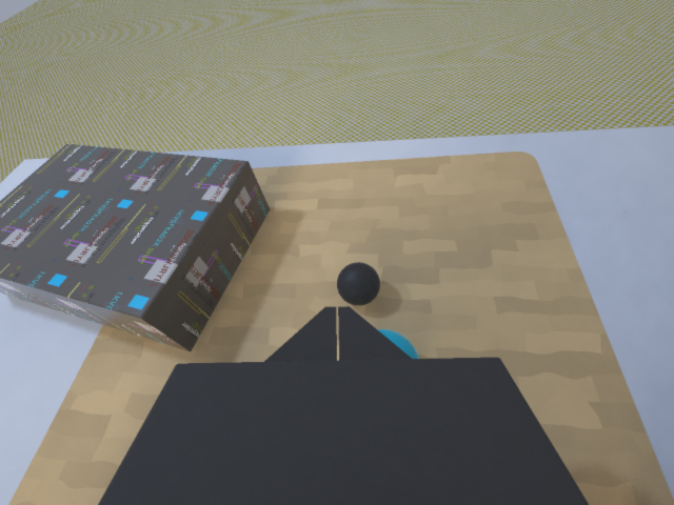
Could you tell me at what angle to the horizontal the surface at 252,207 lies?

90 degrees

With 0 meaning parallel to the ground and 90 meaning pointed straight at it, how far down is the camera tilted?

53 degrees

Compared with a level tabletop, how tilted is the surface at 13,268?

0 degrees

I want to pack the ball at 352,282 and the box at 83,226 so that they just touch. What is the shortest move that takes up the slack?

8.0 cm

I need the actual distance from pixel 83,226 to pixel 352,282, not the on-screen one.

18.0 cm

